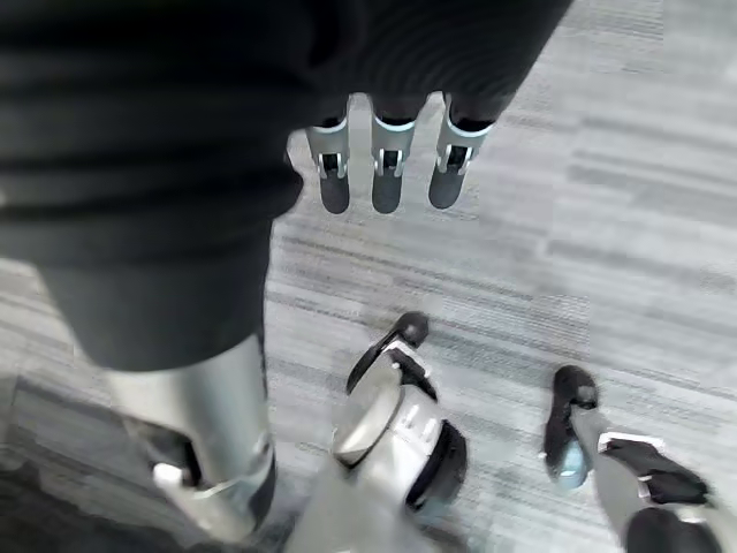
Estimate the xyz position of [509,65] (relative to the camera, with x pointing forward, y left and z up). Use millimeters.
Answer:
(68, -29, 44)

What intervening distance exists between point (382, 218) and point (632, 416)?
1.776 feet

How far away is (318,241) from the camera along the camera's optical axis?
0.67m

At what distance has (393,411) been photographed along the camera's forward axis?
27.4 centimetres

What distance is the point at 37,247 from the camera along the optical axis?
2.54 inches

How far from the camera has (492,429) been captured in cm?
61.1

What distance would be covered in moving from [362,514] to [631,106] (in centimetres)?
74.9

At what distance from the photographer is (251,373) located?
10.1 centimetres

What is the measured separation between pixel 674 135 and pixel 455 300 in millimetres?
454

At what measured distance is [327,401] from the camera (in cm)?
65.3

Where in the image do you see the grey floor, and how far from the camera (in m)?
(646,232), 0.580 m

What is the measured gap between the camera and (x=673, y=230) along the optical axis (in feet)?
1.88

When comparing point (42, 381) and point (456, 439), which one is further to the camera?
point (42, 381)

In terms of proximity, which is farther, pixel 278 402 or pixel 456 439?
pixel 278 402

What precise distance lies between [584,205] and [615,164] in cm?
8.6

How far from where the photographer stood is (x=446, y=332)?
0.63m

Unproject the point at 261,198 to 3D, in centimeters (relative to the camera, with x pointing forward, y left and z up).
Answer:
(7.3, 2.0, 1.9)

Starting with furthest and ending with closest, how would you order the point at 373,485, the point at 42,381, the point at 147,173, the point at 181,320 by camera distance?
the point at 42,381, the point at 373,485, the point at 181,320, the point at 147,173
